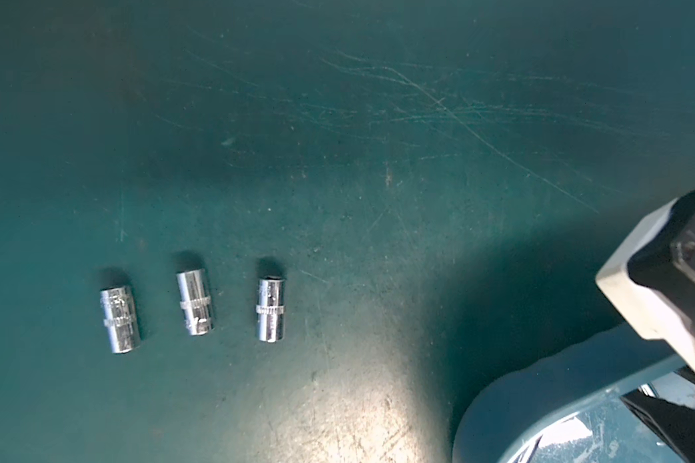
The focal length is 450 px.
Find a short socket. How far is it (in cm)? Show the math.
Location: (272, 285)
Edges: (270, 276), (270, 342)
Span in pixels = 342 - 276 = 66 px
Physical span ≈ 2.8 cm
Depth = focal length · physical span / span in pixels = 450 · 2.8 / 66 = 19.1 cm
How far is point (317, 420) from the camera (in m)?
0.210
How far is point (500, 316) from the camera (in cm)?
21.8
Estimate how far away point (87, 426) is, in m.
0.195
